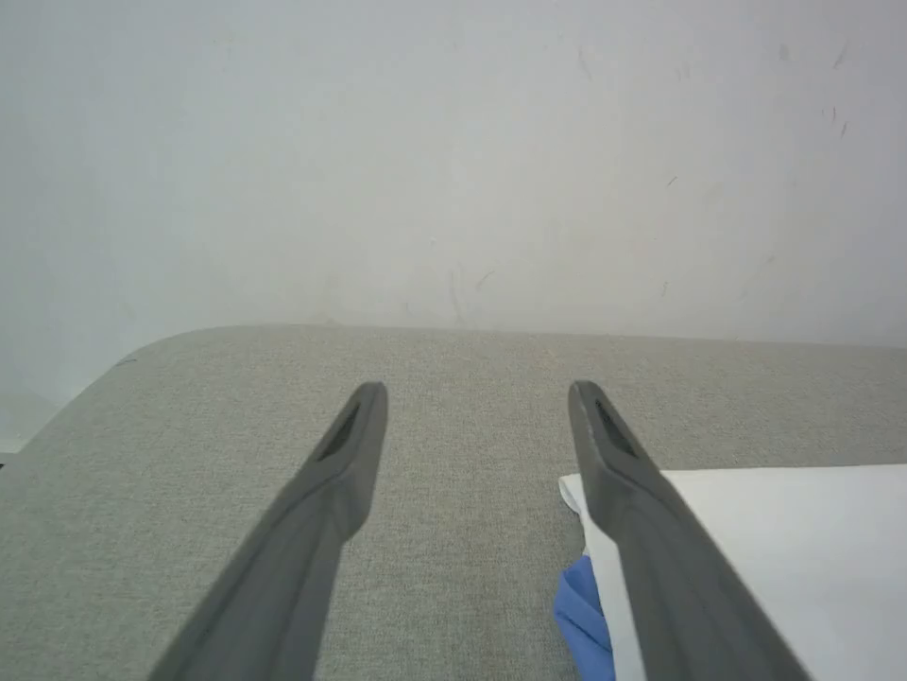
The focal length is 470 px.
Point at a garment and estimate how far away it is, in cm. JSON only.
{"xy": [578, 606], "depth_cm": 19.1}
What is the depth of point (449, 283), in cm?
56.5
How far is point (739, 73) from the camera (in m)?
0.458
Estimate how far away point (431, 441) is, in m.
0.288
